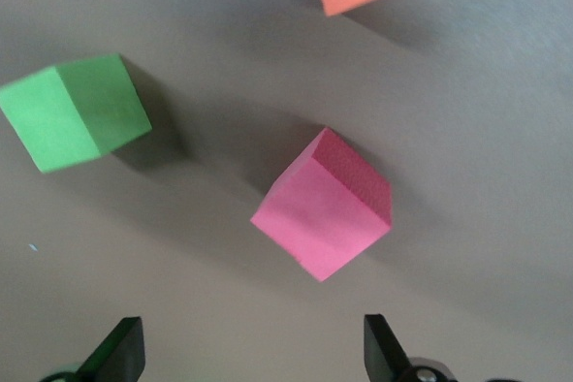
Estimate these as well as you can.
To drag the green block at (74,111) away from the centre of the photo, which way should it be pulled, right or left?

Left

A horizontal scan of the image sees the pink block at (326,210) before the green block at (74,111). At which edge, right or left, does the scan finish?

Left

